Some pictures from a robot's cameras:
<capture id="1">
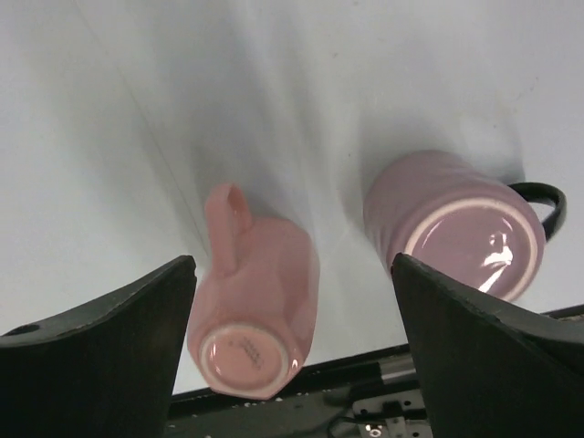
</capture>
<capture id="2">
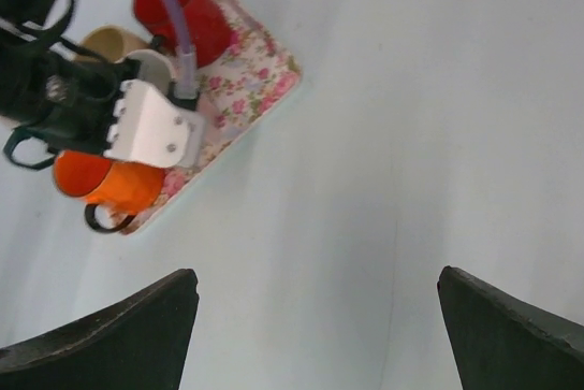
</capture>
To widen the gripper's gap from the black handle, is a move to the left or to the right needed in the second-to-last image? Left
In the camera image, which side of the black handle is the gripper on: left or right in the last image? Right
